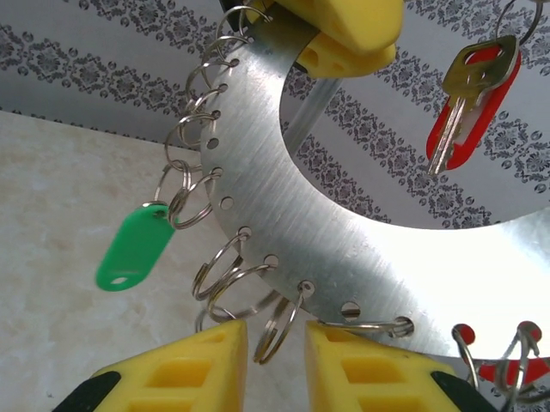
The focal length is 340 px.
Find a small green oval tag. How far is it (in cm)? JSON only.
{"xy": [146, 232], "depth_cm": 12.4}
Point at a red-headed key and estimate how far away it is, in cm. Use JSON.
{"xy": [478, 81], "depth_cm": 11.1}
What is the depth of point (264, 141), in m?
0.101
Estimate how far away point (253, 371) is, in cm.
38.3
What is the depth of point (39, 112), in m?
0.582
